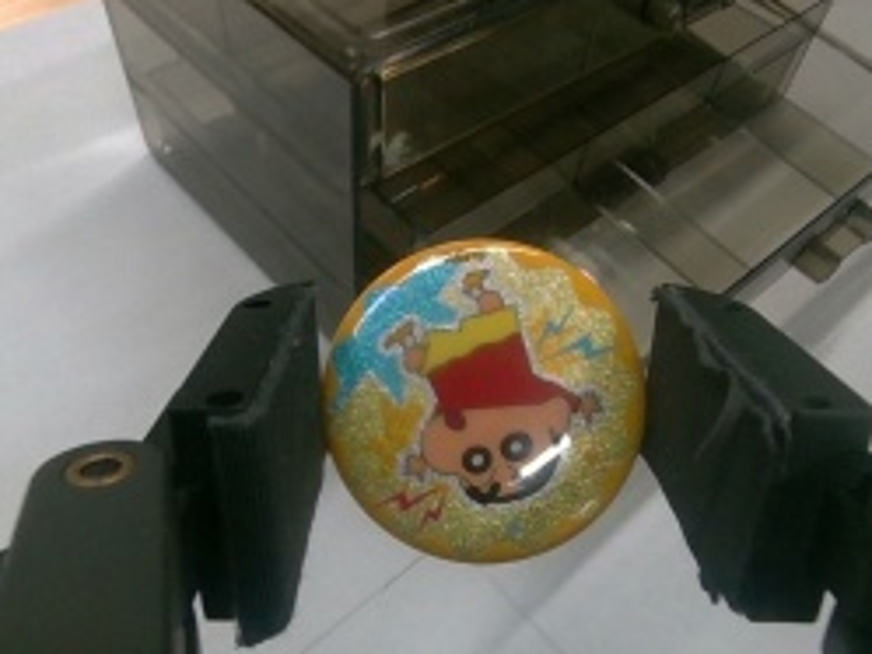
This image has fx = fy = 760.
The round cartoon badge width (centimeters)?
4.0
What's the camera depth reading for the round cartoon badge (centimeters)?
9.4
